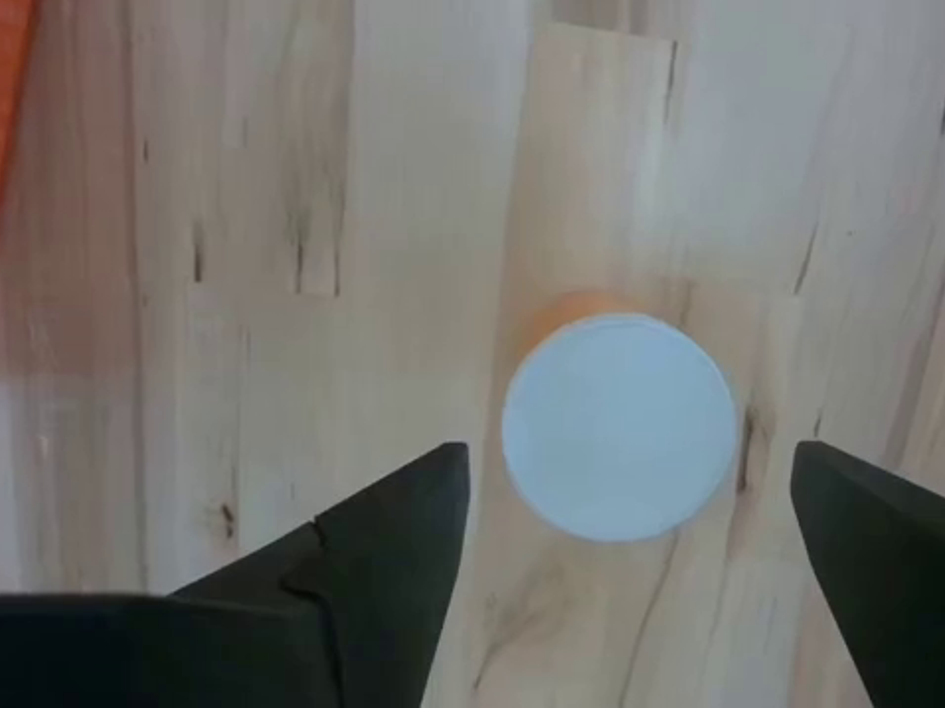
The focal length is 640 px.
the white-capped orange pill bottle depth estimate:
12 centimetres
